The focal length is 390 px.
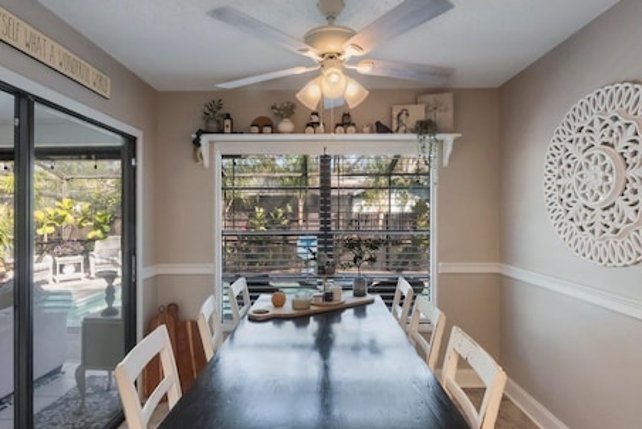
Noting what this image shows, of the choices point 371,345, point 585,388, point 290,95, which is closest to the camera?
point 371,345

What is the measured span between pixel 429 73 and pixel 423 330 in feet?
7.23

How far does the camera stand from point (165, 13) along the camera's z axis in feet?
6.82

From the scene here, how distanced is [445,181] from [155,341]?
2.65 meters

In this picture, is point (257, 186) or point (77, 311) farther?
point (257, 186)

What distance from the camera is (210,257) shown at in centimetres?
339

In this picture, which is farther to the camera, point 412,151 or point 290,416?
point 412,151

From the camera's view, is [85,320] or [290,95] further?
[290,95]

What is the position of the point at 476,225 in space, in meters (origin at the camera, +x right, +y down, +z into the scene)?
(1.35, 0.09, 3.41)

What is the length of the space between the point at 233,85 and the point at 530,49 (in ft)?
6.42

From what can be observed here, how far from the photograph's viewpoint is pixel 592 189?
7.21 ft

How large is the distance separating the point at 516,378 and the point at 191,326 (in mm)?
2642

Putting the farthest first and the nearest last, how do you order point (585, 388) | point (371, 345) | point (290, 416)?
point (585, 388) → point (371, 345) → point (290, 416)

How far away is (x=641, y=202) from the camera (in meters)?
1.88

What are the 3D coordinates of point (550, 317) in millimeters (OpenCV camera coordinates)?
(1546, 693, 2661)

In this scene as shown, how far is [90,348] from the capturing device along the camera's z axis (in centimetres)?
262

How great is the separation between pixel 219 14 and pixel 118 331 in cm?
238

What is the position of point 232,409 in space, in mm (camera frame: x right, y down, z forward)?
(-291, 639, 1283)

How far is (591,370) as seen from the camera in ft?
7.47

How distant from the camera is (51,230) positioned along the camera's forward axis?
2.21 meters

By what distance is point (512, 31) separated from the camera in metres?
2.35

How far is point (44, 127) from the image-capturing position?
2.11 meters

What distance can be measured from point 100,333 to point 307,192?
6.39ft
